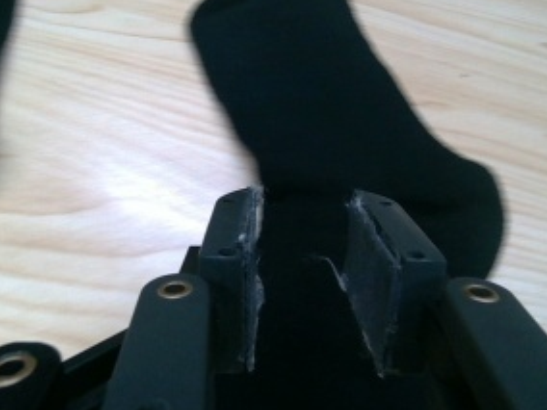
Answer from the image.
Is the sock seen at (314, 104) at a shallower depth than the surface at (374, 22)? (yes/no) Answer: yes
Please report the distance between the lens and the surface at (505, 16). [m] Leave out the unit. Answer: 0.224
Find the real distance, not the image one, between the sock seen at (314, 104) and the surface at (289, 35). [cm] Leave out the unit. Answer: 4.3
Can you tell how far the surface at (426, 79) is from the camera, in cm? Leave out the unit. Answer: 19.7
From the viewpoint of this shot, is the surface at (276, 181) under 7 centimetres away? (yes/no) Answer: no
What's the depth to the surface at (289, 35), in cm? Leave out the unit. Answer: 19.9
